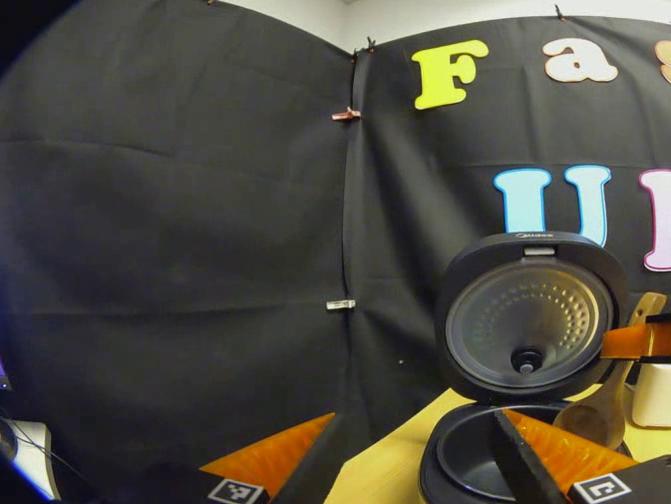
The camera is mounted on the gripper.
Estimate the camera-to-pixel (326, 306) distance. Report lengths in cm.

Pixel (326, 306) has a depth from the camera of 101.7 cm.

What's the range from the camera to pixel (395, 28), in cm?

From the lens, pixel (395, 28) is about 112.0 cm away.

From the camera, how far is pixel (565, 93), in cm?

From the viewpoint of this photo, pixel (565, 93) is 66.7 cm away.

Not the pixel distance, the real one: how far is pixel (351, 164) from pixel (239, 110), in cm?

The actual distance between pixel (351, 164) and pixel (239, 110) is close to 47.6 cm.

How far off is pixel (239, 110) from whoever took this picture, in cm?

From where the picture was taken, pixel (239, 110) is about 81.9 cm away.

